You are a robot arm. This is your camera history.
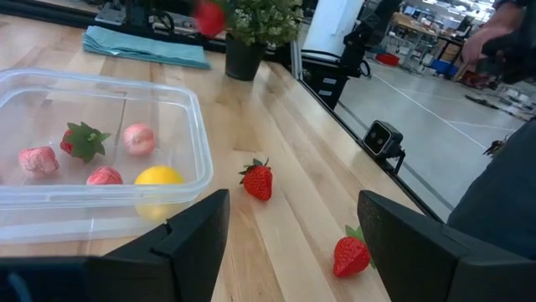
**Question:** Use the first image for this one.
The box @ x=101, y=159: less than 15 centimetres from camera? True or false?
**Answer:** false

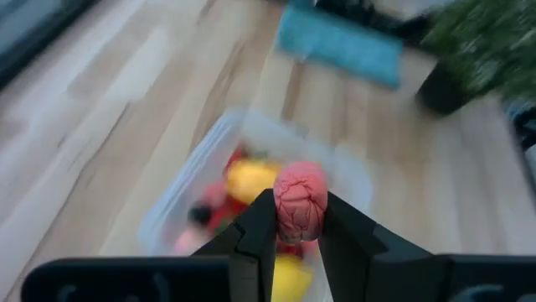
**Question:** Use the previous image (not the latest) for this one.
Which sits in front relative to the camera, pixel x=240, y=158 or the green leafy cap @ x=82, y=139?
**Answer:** The green leafy cap @ x=82, y=139, by the look of it.

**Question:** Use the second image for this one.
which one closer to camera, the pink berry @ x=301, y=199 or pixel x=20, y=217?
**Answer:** The pink berry @ x=301, y=199 is nearer.

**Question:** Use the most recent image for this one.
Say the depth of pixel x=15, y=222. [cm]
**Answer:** The depth is 25.5 centimetres.

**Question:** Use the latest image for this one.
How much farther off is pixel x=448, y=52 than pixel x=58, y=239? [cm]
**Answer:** My estimate is 14.1 centimetres.

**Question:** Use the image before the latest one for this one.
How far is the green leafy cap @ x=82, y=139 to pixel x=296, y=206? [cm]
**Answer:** roughly 23.0 centimetres

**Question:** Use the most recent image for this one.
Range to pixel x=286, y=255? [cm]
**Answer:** Roughly 25.7 centimetres.

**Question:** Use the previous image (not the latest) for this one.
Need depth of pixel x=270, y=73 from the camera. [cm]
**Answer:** Looks like 66.6 centimetres.

